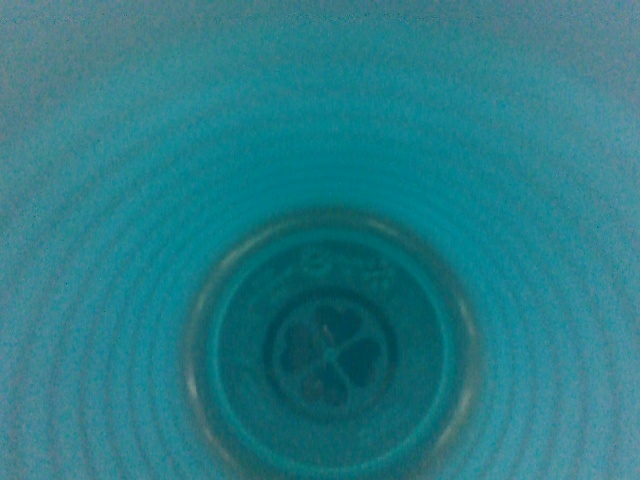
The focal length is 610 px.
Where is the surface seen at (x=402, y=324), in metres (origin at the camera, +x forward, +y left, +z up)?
(0.110, -0.015, -0.015)

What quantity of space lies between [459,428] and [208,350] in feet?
0.154

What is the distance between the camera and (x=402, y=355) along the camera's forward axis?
11.0cm

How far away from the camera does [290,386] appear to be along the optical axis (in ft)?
0.363

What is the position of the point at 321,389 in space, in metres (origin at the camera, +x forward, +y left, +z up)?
(0.111, 0.000, -0.027)

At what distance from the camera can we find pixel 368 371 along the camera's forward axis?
0.111 meters

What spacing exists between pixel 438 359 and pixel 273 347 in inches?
1.18

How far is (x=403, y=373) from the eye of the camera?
111 mm

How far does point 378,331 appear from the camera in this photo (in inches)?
4.35

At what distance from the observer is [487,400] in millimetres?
105

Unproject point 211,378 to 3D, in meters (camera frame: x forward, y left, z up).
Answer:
(0.110, 0.020, -0.025)

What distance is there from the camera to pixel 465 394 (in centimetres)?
10.9

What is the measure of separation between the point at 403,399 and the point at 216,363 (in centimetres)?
3.5

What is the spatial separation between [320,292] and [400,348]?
0.058 ft

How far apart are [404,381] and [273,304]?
0.028m

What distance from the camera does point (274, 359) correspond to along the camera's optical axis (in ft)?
0.363

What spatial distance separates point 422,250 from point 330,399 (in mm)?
32

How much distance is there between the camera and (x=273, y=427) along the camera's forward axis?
0.363 feet
